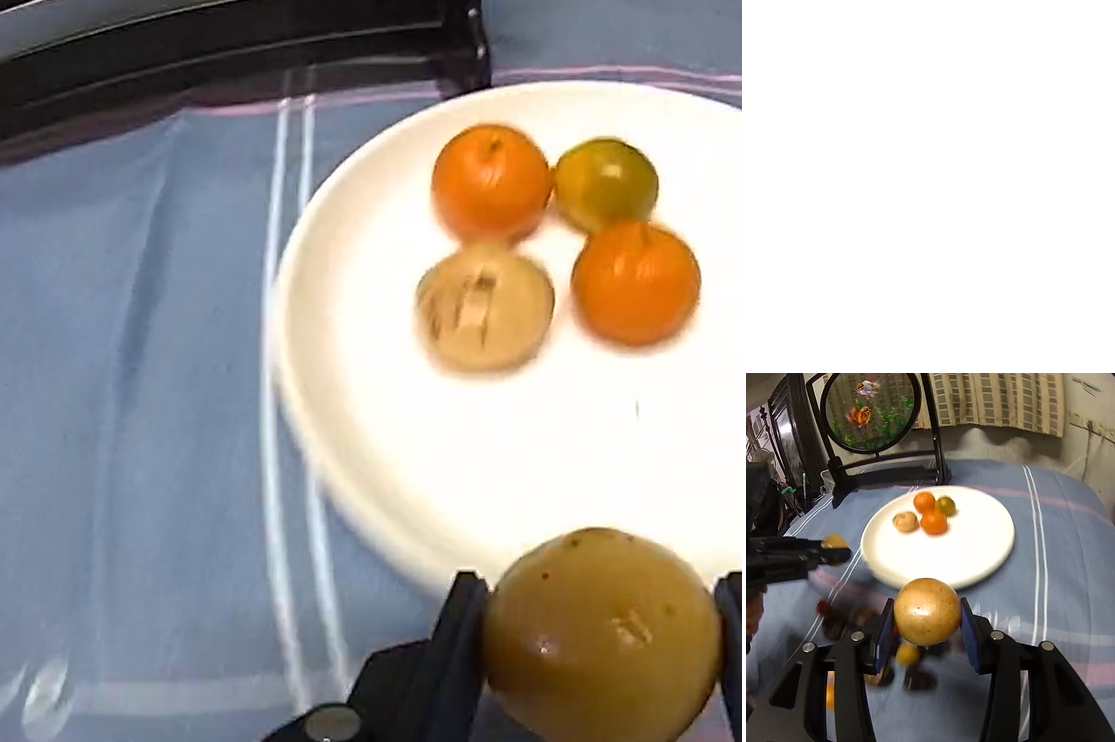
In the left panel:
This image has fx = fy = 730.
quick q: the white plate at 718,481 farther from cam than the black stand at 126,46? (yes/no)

No.

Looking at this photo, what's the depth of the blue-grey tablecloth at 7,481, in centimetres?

23 centimetres.

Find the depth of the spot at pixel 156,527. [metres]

0.22 metres.

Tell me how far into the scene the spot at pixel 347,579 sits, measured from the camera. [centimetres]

21 centimetres.

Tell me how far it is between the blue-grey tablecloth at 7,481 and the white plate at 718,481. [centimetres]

24 centimetres.

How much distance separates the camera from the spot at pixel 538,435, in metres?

0.22 metres.

